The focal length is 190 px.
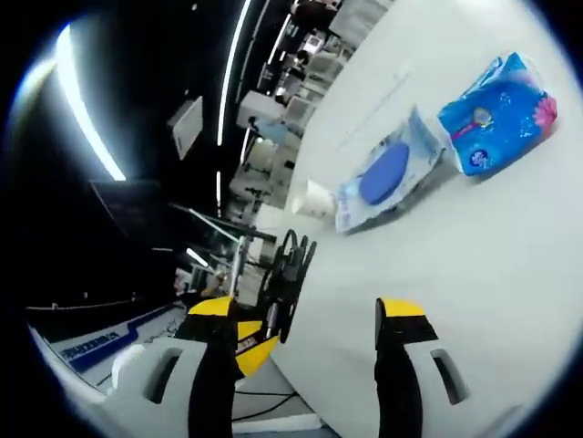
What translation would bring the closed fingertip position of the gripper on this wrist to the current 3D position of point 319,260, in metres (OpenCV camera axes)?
(0.023, 0.038, 0.252)

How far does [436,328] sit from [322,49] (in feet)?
10.898

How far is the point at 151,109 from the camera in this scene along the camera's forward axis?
6.262 ft

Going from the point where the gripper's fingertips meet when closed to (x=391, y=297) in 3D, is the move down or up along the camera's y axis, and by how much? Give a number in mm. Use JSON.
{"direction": "down", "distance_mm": 35}

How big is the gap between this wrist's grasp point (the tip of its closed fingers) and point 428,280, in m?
0.107

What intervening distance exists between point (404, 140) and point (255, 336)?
0.896 ft

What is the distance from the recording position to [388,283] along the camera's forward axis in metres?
0.192

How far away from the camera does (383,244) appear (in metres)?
0.222

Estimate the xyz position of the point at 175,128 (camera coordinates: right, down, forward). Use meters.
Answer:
(-2.032, -1.373, 2.376)

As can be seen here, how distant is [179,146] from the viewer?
277.2 cm

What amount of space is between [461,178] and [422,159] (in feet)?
0.167

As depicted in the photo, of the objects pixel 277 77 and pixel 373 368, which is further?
pixel 277 77

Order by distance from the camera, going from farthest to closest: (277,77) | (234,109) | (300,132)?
(234,109) > (300,132) > (277,77)

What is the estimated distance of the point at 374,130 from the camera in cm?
32.4

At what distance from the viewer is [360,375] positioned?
0.523 ft

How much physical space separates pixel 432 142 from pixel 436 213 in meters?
0.070

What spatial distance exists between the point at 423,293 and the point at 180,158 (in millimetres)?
3874

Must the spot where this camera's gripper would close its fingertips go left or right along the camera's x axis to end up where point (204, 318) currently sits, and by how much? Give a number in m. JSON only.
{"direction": "left", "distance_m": 0.058}

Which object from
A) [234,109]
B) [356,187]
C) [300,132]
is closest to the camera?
[356,187]

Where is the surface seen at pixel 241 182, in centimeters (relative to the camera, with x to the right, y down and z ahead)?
(-167.1, -88.6, 512.3)

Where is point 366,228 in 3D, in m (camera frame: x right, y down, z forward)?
(0.093, 0.021, 0.269)

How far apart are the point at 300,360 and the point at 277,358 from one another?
0.144m

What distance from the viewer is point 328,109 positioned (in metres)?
0.735

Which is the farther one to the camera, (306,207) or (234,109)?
(234,109)

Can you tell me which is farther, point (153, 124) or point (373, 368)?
point (153, 124)

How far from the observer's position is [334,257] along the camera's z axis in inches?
12.90

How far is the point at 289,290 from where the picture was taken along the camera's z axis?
4.95 inches
